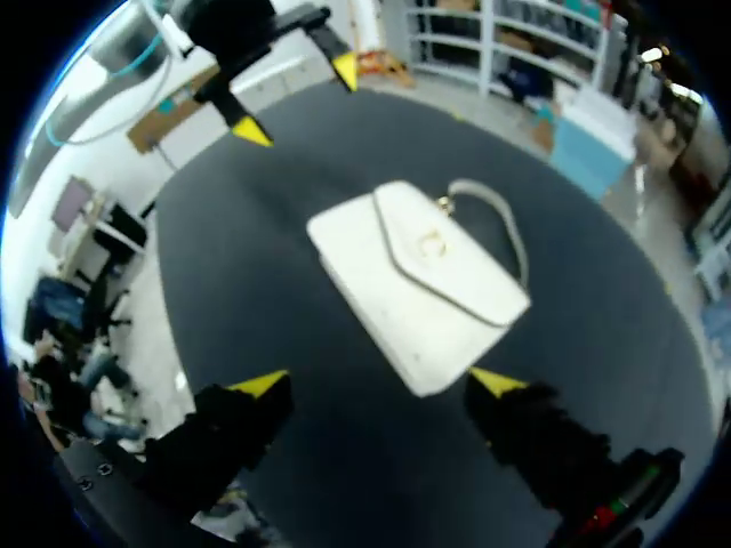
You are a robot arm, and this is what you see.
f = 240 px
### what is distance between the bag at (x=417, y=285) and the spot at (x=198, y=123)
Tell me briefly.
I get 223.2cm.

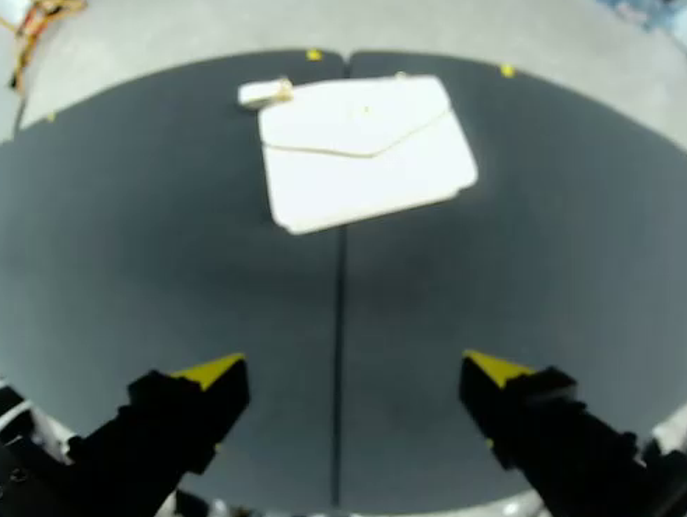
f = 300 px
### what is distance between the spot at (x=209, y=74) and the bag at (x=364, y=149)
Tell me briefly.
I get 26.2cm.

